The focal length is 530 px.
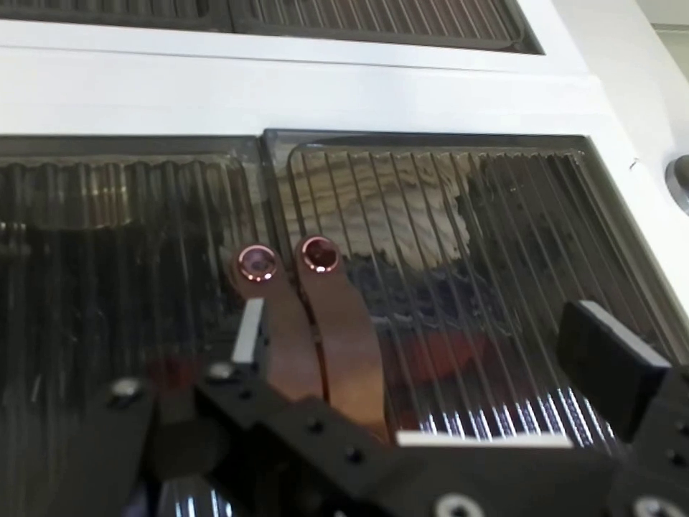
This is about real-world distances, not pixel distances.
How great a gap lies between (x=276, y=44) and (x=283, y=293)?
12.7 centimetres

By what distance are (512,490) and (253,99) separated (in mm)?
193

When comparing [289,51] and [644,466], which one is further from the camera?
[289,51]

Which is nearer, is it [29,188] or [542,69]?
[29,188]

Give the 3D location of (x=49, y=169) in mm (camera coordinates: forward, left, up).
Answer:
(201, 116, 35)

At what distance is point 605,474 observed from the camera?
86mm

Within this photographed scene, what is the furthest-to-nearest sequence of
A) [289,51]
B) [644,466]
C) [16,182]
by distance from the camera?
[289,51] → [16,182] → [644,466]

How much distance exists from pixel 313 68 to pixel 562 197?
14.9cm

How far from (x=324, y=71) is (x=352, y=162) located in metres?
0.047

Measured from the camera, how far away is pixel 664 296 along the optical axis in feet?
0.896

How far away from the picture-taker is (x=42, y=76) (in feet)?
0.671

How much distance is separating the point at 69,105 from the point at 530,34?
0.268 meters

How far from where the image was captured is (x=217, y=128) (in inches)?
8.71

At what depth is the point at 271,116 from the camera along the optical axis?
0.765ft

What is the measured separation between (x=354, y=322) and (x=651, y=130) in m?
0.582

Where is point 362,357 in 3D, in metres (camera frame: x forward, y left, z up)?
(0.192, -0.006, -0.036)

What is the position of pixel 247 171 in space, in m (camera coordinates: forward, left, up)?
(0.228, 0.043, 0.038)

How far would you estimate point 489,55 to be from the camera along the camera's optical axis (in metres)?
0.309

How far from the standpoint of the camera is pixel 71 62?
210 mm

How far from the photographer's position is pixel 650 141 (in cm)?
62.0

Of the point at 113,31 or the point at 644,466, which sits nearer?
the point at 644,466

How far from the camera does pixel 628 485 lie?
78 millimetres

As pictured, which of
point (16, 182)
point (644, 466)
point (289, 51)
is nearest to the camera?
point (644, 466)
